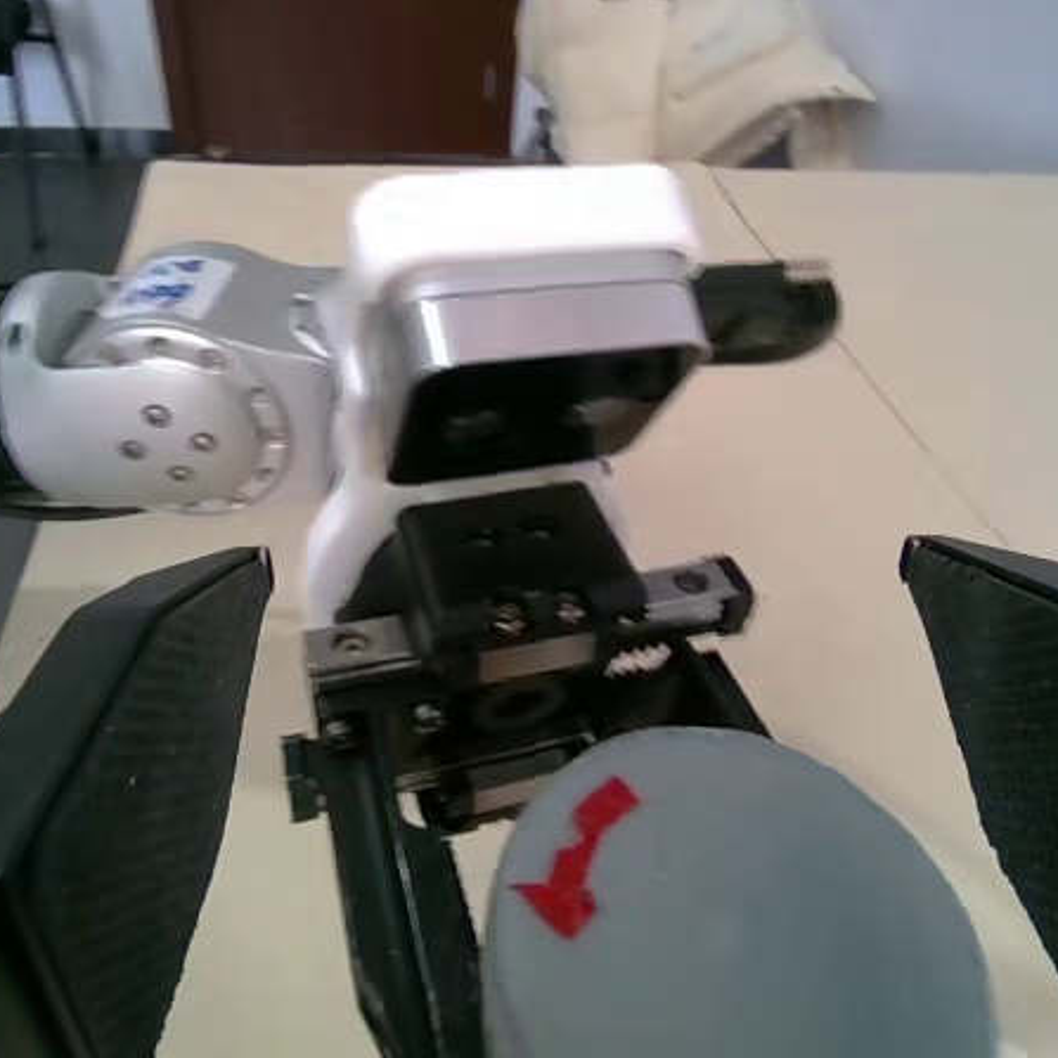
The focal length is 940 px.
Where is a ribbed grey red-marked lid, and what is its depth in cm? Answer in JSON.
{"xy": [763, 917], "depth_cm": 7.7}
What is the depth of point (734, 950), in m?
0.07
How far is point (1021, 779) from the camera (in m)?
0.08
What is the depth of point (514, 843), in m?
0.08
